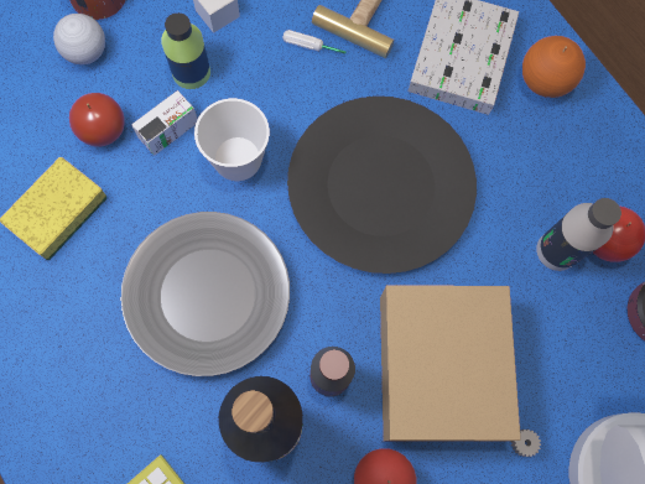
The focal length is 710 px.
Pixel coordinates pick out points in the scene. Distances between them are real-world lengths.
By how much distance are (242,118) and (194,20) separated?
187 mm

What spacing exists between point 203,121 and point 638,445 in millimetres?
578

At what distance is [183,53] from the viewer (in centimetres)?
85.8

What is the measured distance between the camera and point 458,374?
2.533 feet

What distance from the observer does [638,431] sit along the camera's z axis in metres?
0.69

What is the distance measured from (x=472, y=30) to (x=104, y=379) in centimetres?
63.8

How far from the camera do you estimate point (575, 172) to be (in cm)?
91.7

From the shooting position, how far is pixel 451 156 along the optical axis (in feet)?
2.97

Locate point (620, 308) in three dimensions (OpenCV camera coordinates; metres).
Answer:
(0.362, 0.081, 0.867)

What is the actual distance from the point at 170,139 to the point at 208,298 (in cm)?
21.2

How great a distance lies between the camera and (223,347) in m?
0.83

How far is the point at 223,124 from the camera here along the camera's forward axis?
0.88 metres

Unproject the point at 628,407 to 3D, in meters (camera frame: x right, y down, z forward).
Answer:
(0.357, 0.194, 0.833)

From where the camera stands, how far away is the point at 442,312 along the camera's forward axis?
2.596 feet

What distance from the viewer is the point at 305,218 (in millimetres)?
873

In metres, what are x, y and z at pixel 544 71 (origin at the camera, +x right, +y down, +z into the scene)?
(0.274, -0.212, 0.890)
